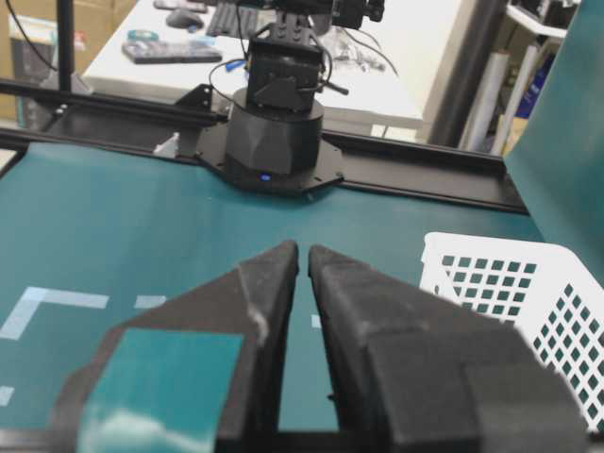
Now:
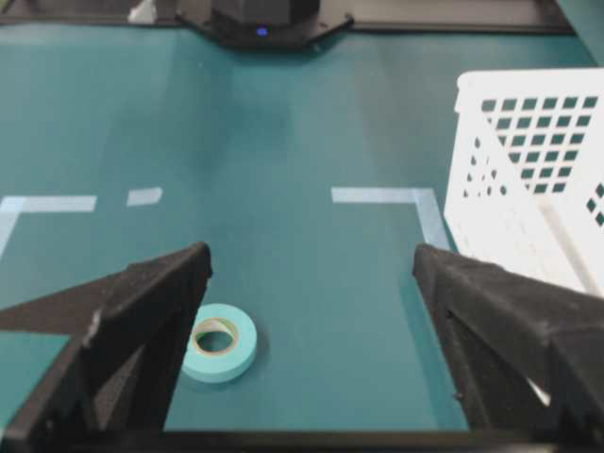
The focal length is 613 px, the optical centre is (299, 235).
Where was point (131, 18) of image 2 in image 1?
[156, 152]
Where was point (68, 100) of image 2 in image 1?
[93, 213]
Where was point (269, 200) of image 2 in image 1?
hidden
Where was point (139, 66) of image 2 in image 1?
[157, 192]
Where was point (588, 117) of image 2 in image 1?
[528, 280]
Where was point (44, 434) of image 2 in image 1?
on the gripper
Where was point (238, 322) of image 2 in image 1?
hidden
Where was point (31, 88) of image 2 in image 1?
[62, 198]
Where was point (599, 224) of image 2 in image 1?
hidden
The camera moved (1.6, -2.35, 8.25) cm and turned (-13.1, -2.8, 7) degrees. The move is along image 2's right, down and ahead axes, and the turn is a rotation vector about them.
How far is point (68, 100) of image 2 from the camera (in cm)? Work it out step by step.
Match in image 1: (93, 213)
Lens distortion: small
Without the rotation = (93, 213) rotated by (13.1, 2.8, -7) degrees = (110, 95)
Disparity in x = 110 − 68 = 42 px
Pixels from centre = 110 − 299 = -189 px
Depth = (focal length × move right − pixels from centre × move ahead) / disparity = (613 × 1.6 − (-189) × 8.25) / 42 = (980.8 − (-1559.25)) / 42 = 2540.05 / 42 = 60.5 cm
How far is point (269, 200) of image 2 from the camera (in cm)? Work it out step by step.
Match in image 1: hidden, so can't triangulate
Depth ≈ 50.4 cm
